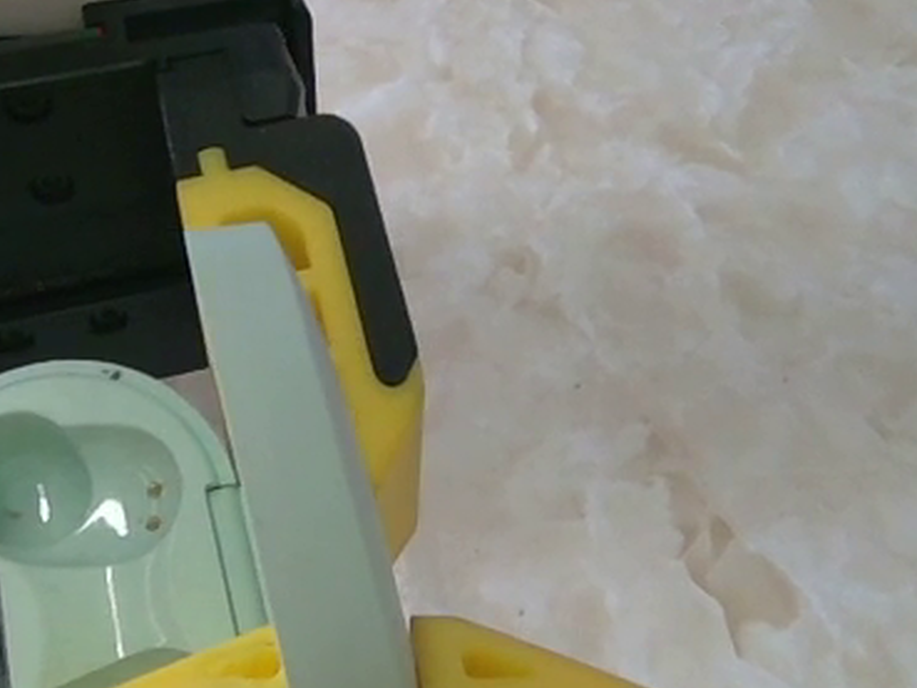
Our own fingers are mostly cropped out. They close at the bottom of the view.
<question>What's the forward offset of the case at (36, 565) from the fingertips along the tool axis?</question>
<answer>approximately 1.0 cm</answer>
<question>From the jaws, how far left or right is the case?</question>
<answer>left by 3.3 cm</answer>
